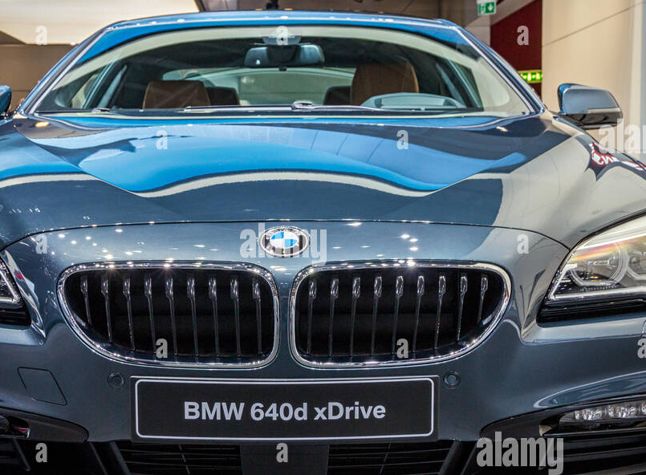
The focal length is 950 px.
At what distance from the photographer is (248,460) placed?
1553 mm

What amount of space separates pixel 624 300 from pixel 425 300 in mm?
360

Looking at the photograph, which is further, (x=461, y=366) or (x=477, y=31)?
(x=477, y=31)

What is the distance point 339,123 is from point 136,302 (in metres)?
0.77

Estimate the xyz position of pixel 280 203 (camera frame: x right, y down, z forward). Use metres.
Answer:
(-0.07, -0.06, 1.64)

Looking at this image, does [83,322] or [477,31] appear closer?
[83,322]

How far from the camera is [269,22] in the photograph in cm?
296

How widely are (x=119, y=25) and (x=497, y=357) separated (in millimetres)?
1909

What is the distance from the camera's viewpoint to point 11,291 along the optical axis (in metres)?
1.59

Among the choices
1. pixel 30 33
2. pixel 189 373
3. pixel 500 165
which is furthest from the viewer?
pixel 30 33

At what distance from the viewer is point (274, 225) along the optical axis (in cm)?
160

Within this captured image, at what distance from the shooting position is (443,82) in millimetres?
2915

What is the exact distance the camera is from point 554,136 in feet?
6.95

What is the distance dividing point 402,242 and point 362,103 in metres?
1.24

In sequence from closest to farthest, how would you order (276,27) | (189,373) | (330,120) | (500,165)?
(189,373)
(500,165)
(330,120)
(276,27)

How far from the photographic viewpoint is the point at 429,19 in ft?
10.2

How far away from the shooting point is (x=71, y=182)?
1.72m

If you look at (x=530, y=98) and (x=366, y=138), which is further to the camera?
(x=530, y=98)

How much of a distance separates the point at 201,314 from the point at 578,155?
87 centimetres

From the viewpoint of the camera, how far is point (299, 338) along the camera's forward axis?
1.56 metres

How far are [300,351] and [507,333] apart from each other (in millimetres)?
345

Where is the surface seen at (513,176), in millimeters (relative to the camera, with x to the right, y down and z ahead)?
(356, -112, 1791)

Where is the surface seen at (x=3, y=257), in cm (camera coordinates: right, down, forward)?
(-55, 3, 160)
